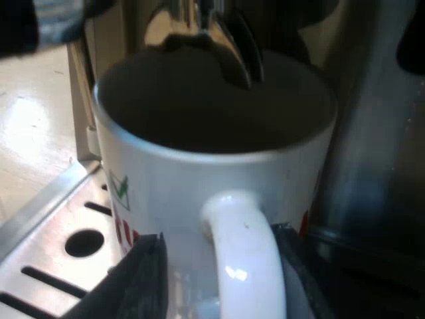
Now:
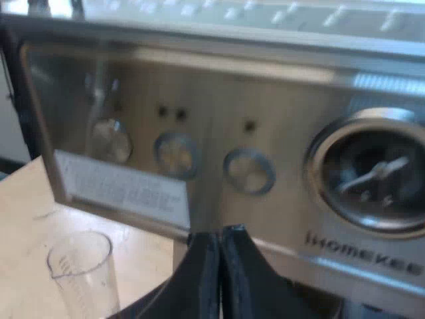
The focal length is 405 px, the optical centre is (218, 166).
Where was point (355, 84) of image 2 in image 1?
out of view
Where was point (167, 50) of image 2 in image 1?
out of view
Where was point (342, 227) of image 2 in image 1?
out of view
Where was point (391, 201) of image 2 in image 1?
out of view
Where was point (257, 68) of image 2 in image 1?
out of view
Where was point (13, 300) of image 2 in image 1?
out of view
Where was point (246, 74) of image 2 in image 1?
out of view
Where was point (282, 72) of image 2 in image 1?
out of view
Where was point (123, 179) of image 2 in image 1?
out of view
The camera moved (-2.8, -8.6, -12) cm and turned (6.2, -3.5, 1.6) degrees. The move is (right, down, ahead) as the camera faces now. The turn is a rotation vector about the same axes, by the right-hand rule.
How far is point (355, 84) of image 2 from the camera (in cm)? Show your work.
Match in image 1: out of view, so can't triangulate
Estimated depth ≈ 11.7 cm
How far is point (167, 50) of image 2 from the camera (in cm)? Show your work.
Match in image 1: out of view, so can't triangulate
Estimated depth ≈ 13.8 cm
